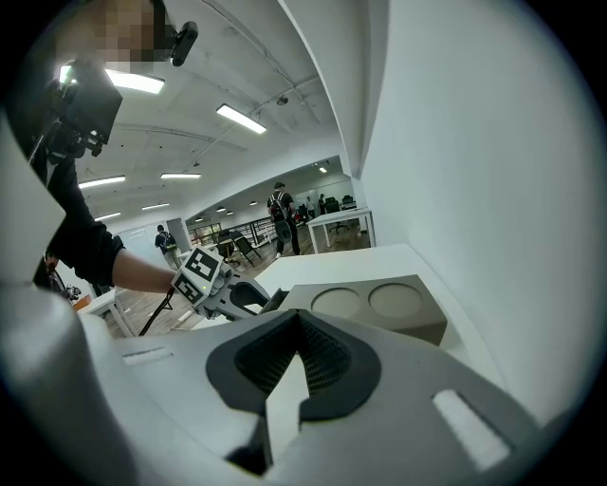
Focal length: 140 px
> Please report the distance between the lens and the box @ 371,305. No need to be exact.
0.19 m
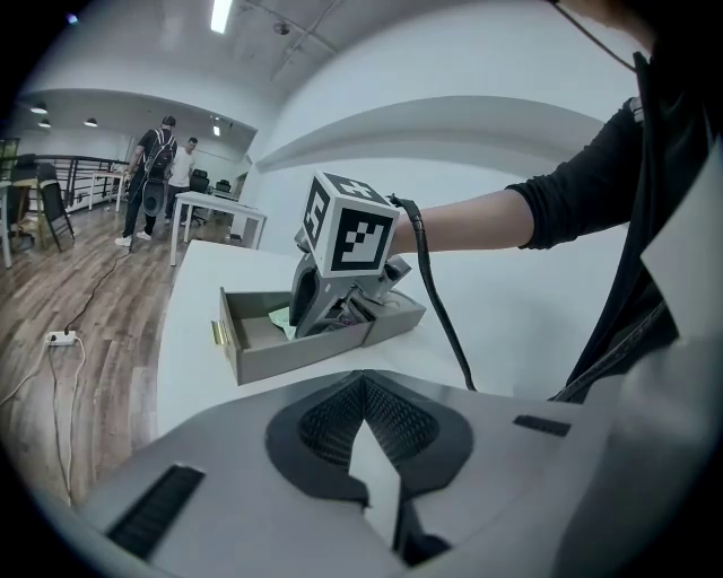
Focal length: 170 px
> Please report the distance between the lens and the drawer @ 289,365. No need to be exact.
0.18 m
